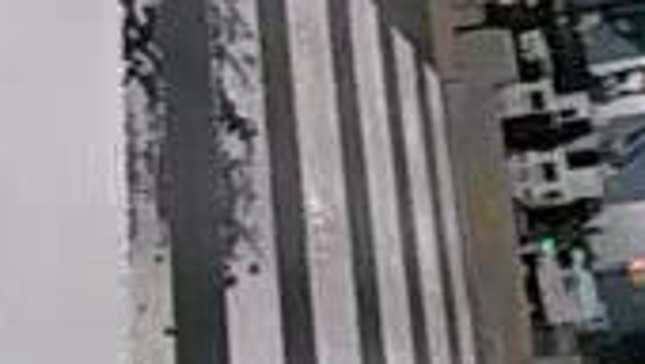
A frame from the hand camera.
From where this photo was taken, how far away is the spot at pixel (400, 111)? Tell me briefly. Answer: About 5.11 metres from the camera.
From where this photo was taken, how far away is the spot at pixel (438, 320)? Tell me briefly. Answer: About 5.24 metres from the camera.
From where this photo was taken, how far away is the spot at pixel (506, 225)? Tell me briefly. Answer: About 7.63 metres from the camera.
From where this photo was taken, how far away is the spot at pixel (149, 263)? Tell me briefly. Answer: About 2.06 metres from the camera.
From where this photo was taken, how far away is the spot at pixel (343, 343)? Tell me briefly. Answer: About 3.44 metres from the camera.
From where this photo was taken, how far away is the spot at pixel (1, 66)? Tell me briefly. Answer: About 0.47 metres from the camera.
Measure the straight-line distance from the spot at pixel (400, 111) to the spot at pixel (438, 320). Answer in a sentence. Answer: My estimate is 1.29 metres.
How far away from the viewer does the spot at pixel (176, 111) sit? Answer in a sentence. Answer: The depth is 2.30 metres.
